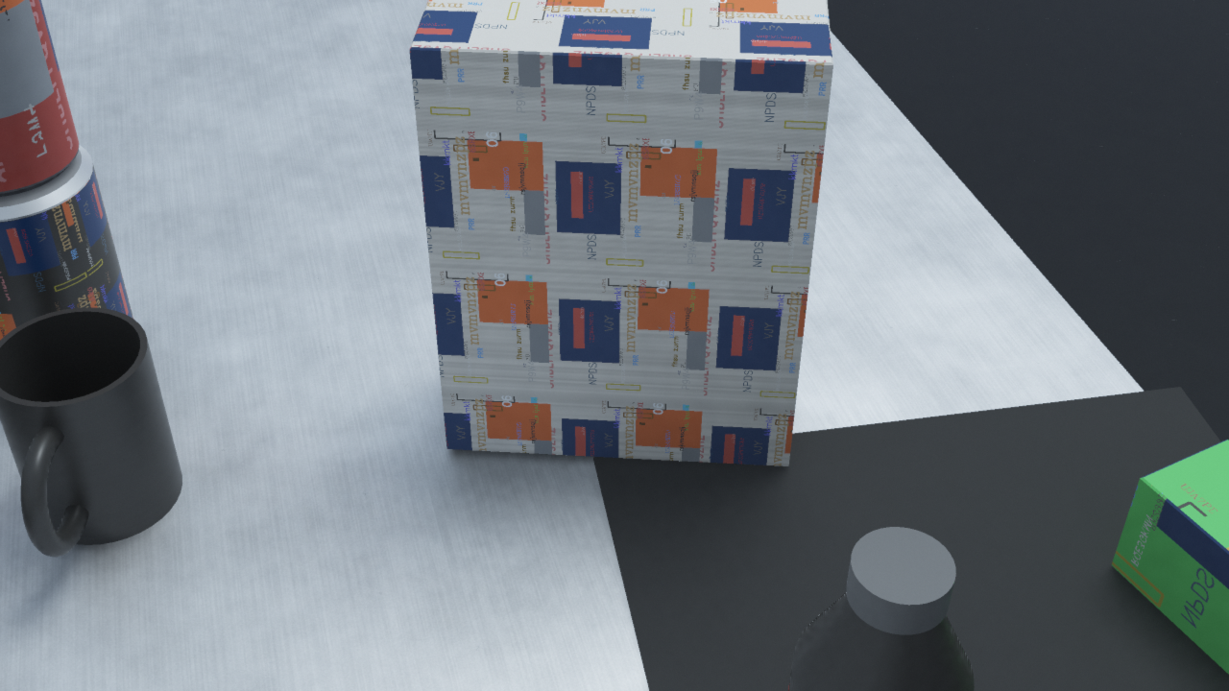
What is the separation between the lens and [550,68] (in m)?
0.551

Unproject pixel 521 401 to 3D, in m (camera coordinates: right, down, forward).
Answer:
(-0.042, 0.026, 0.659)

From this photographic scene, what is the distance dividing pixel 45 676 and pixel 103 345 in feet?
0.485

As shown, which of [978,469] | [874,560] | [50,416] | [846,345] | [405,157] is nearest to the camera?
[874,560]

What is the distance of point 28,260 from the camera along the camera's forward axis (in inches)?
25.99

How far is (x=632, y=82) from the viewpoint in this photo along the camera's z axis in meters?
0.552

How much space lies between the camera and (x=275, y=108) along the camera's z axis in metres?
0.931

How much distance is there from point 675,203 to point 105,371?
0.274 meters

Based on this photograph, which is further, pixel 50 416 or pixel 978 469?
pixel 978 469

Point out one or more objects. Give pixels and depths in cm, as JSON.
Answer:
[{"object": "mug", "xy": [90, 435], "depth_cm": 59.9}]

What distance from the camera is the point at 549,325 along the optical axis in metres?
0.630

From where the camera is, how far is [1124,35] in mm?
2871

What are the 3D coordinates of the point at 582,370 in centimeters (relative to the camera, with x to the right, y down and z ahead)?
(-1.4, 1.1, 64.5)

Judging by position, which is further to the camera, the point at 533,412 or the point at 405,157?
the point at 405,157

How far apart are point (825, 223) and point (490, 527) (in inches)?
11.78

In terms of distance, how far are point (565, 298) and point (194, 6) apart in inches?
21.92

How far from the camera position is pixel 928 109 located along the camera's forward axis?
103.88 inches

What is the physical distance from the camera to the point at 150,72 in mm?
968
